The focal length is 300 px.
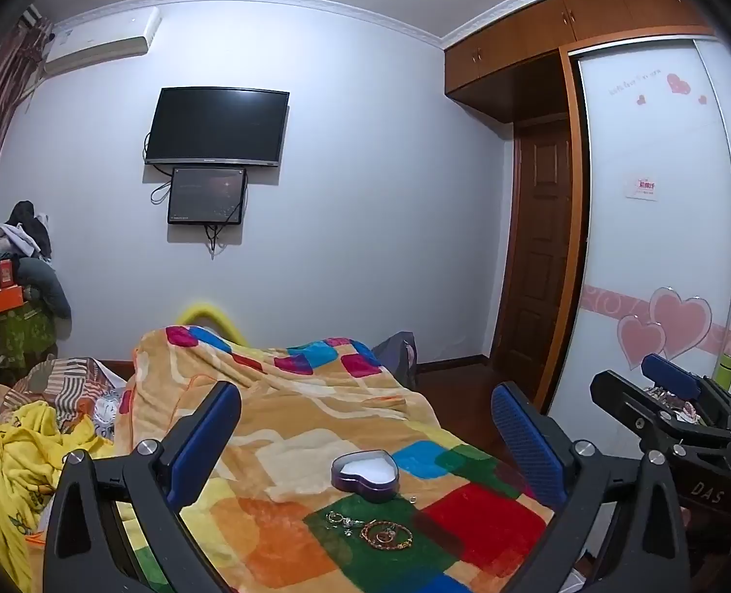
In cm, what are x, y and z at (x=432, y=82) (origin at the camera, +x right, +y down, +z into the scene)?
(47.2, -151.4, 168.6)

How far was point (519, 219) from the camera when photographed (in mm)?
2020

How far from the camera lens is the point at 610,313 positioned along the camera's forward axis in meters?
0.90

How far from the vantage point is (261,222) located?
1.48 meters

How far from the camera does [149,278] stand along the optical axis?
1.28 m

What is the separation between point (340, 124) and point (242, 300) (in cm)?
114.2

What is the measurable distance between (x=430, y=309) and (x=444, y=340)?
303 mm

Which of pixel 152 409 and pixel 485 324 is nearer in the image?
pixel 152 409

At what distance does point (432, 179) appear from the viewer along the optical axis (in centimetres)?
184.3

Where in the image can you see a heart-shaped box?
[365, 475]

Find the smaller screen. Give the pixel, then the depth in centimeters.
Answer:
(207,195), 126.7 centimeters

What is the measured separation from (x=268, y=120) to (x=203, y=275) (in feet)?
2.88

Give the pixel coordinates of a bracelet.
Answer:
(387, 534)

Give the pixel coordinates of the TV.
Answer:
[217, 127]

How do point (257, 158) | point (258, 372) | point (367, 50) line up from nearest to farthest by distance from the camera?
point (258, 372) < point (257, 158) < point (367, 50)

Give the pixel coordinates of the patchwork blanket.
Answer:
[287,424]

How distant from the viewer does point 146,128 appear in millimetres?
1084

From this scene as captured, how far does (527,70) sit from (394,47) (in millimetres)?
911

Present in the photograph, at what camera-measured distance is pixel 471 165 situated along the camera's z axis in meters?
1.95

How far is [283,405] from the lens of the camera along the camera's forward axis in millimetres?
547

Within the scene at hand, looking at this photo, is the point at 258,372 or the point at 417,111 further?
the point at 417,111

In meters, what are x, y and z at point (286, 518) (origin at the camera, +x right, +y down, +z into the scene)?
(-0.099, 0.277, 0.288)
